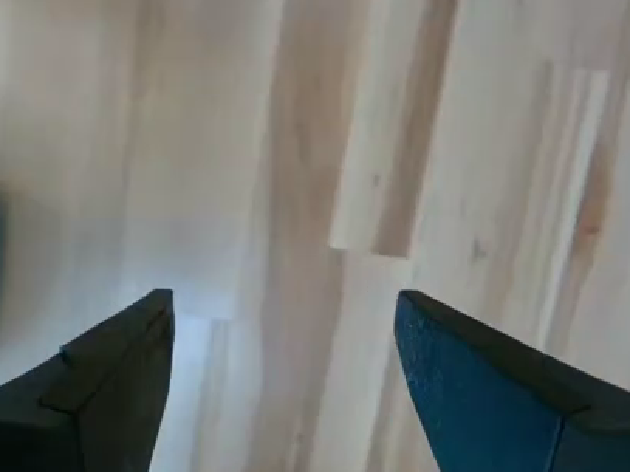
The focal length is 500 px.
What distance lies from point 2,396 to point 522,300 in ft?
0.934

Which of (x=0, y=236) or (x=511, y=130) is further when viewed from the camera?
(x=511, y=130)

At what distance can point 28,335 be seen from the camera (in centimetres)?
25.2

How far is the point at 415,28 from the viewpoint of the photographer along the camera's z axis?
26.4cm

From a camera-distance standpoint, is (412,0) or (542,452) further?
(412,0)

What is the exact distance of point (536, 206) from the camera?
0.290 metres

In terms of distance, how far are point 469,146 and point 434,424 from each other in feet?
0.688

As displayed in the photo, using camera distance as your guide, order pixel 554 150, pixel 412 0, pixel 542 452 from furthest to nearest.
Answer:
pixel 554 150 > pixel 412 0 > pixel 542 452

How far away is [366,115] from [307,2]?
6.4 centimetres

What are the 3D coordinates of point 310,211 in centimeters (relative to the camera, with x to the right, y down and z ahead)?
(-0.3, -1.3, 26.9)

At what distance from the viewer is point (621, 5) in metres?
0.280

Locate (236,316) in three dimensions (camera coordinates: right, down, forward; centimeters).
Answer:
(-4.3, 4.4, 27.0)

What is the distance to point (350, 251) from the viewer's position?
10.86 inches

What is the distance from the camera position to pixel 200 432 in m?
0.277

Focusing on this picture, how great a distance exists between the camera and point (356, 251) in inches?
10.88

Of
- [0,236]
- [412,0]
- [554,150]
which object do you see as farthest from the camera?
[554,150]

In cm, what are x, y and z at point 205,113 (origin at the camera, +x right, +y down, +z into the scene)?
(-5.7, -6.3, 25.2)

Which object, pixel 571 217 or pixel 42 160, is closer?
pixel 42 160

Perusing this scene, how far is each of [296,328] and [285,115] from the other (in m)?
0.115

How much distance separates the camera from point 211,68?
0.249 metres

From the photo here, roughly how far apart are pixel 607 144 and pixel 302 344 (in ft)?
0.647

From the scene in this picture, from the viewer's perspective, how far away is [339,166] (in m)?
0.268

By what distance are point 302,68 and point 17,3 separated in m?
0.146
